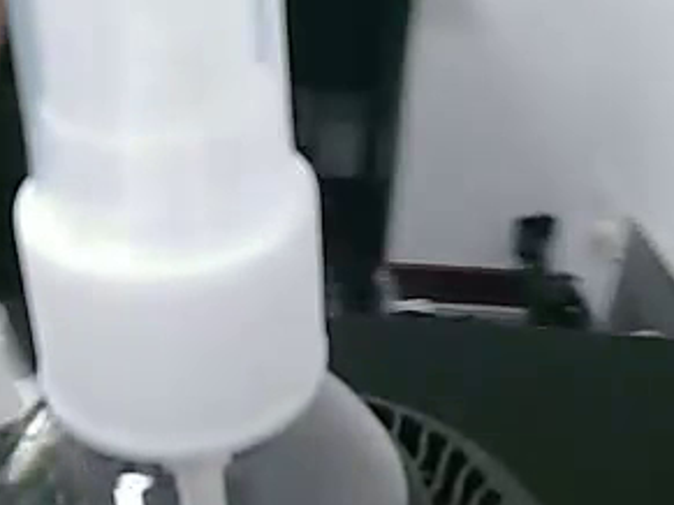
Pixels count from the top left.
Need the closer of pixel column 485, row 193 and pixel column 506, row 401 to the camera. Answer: Pixel column 506, row 401.
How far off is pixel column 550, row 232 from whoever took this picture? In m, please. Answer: Roughly 1.553 m.
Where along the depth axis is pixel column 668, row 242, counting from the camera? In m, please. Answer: Roughly 1.145 m.
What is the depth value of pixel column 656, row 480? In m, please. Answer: Roughly 0.376 m.
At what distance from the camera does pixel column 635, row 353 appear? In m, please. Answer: Roughly 0.439 m.
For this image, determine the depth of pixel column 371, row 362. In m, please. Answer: Roughly 0.425 m.
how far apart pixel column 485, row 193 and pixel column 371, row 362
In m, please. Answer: Roughly 1.216 m.
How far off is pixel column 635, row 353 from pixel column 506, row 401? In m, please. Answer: Roughly 0.066 m.
